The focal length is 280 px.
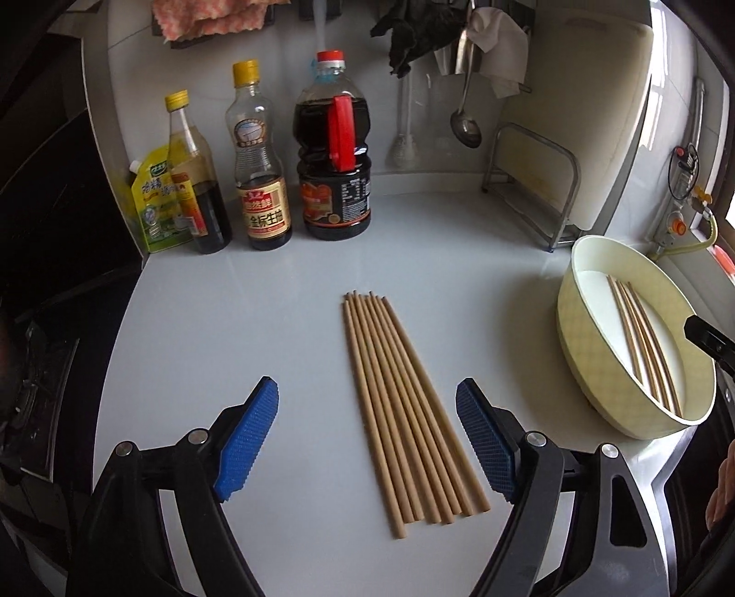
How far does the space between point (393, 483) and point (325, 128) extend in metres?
0.366

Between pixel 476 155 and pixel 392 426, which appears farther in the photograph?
pixel 476 155

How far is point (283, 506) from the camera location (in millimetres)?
171

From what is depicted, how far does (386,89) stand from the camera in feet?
1.171

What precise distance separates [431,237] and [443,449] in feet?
0.974

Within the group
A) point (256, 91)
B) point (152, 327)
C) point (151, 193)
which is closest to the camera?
point (256, 91)

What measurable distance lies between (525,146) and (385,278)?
1.164 ft

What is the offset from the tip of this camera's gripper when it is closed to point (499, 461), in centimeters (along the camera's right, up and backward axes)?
(3.9, -1.1, 6.3)

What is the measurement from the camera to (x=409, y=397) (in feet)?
0.765

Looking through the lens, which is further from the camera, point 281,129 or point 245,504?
point 281,129

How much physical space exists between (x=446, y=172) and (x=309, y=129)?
0.310m

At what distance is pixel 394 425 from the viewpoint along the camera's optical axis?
216 millimetres

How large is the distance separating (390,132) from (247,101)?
0.262 m

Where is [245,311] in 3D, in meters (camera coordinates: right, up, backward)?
(-0.140, -0.006, -0.303)

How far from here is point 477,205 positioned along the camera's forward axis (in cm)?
48.1

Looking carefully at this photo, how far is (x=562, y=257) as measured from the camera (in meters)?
0.385

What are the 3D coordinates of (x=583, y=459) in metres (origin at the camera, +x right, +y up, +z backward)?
(0.069, -0.049, -0.060)

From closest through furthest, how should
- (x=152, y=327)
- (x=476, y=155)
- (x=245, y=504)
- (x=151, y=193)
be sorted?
(x=245, y=504) < (x=152, y=327) < (x=151, y=193) < (x=476, y=155)

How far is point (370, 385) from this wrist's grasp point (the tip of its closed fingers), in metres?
0.116

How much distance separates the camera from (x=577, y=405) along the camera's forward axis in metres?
0.218

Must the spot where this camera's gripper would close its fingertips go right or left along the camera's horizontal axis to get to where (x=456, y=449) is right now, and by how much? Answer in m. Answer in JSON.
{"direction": "right", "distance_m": 0.073}

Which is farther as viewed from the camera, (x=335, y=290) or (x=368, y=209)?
(x=368, y=209)

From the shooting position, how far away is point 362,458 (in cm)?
20.1

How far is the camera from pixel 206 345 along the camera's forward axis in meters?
0.270

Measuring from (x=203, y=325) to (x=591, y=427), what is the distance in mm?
440

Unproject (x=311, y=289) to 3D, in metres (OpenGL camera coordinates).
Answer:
(-0.066, 0.021, -0.326)

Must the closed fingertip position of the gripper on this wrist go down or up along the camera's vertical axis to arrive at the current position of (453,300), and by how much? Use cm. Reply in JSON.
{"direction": "up", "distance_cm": 4.2}
